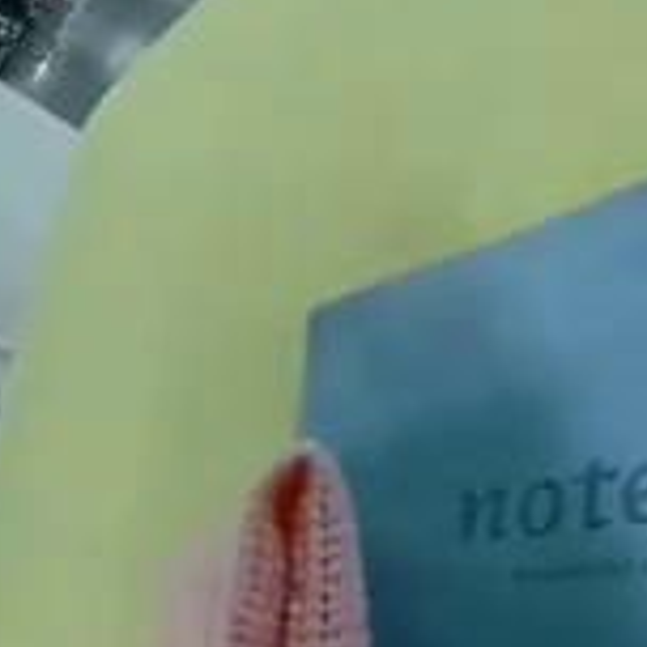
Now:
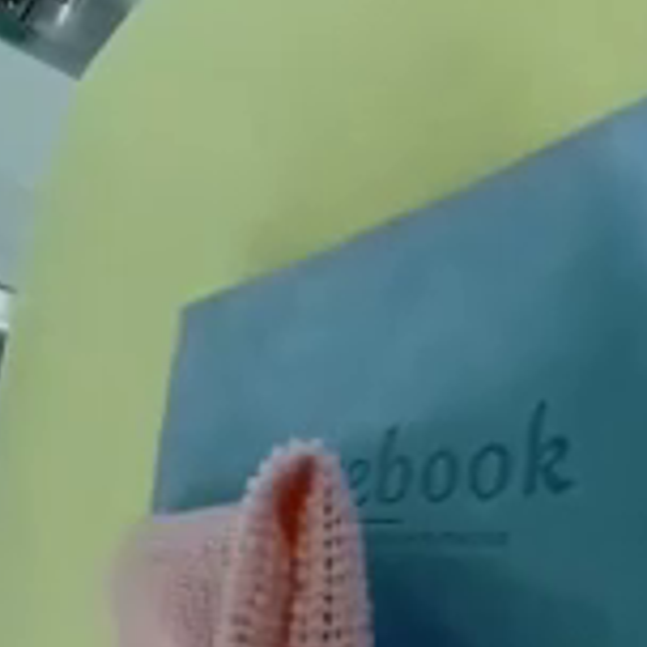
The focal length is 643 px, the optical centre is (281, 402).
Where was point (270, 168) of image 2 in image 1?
[384, 173]
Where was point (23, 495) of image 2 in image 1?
[32, 544]
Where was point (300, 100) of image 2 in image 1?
[417, 105]
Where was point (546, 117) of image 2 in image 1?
out of view
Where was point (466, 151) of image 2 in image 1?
out of view
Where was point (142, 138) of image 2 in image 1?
[192, 155]
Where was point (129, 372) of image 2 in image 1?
[192, 399]
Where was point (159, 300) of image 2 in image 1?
[232, 318]
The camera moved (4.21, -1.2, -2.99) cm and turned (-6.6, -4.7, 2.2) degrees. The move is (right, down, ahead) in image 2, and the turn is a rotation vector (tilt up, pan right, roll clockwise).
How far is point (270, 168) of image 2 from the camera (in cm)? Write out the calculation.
Same point in image 1: (384, 173)
Lens distortion: too large to triangulate
Estimated depth ≈ 18.9 cm
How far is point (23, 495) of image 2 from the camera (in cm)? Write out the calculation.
Same point in image 1: (32, 544)
Lens distortion: too large to triangulate
Estimated depth ≈ 27.7 cm
